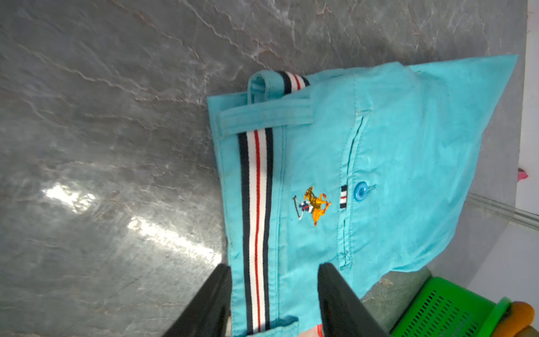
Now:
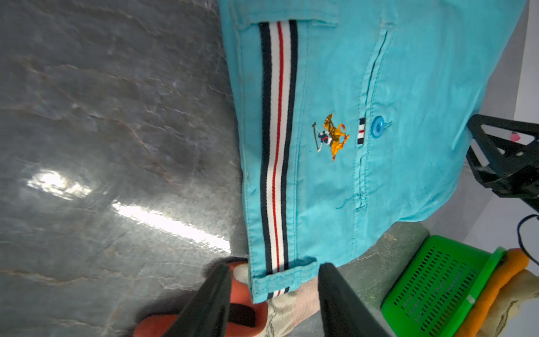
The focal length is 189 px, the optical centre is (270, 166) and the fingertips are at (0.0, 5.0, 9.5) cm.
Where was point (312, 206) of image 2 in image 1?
[293, 269]
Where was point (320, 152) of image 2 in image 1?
[301, 219]
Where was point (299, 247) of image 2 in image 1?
[280, 307]
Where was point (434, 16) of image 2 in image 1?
[412, 96]
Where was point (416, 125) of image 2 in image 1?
[403, 184]
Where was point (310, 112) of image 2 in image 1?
[289, 189]
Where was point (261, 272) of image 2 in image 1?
[241, 332]
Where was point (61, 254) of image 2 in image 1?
[56, 316]
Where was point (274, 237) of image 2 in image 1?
[255, 297]
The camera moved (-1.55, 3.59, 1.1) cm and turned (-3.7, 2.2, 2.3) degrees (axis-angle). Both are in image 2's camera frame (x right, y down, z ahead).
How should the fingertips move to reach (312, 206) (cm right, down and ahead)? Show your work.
Match in image 1: (293, 269)
Lens distortion: small, but non-square pixels can throw off triangulation
Estimated depth ~ 15.7 cm
Right of the camera ~ 3.5 cm
Down from the camera ~ 3.1 cm
Offset = (right, down, depth) - fingertips = (3.5, 3.1, 15.7) - (0.0, 5.0, 9.5) = (3.5, -1.9, 6.2) cm
Is that point where the fingertips would close? no
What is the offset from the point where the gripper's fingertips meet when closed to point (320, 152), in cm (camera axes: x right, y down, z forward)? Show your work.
Match in image 1: (301, 219)
Lens distortion: small, but non-square pixels can throw off triangulation
Estimated depth ~ 14.7 cm
Right of the camera = (x - centre x) * depth / focal length = (320 - 270) * 14.7 / 189 = 3.9 cm
Down from the camera = (y - centre y) * depth / focal length = (152 - 166) * 14.7 / 189 = -1.1 cm
Offset = (right, down, depth) - fingertips = (3.9, -1.1, 14.7) - (0.0, 5.0, 9.5) = (3.9, -6.1, 5.2) cm
Is that point where the fingertips would close? no
